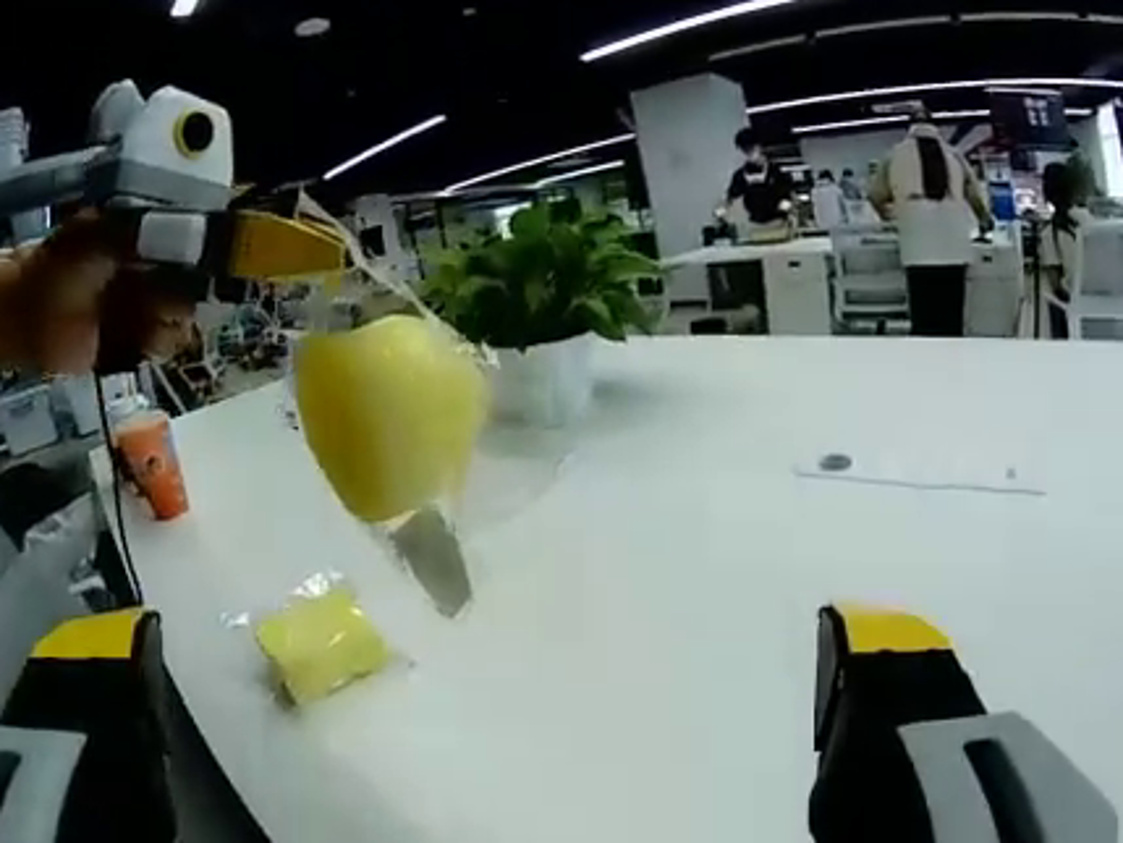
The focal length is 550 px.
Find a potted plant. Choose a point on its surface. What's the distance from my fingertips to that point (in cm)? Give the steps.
Where the fingertips would meet: pixel (537, 601), depth ≈ 12.8 cm
Potted plant: pixel (530, 294), depth ≈ 74.8 cm
Ahead = object depth − fingertip depth = 74.8 − 12.8 = 62.0 cm
Right of the fingertips ≈ 4.1 cm
Down from the fingertips ≈ -16.7 cm
Total distance = √(ahead² + right² + down²) = √(62.0² + 4.1² + (-16.7)²) = 64.3 cm
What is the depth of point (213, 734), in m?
0.305
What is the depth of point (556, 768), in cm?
25.8
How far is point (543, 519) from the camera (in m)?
0.574
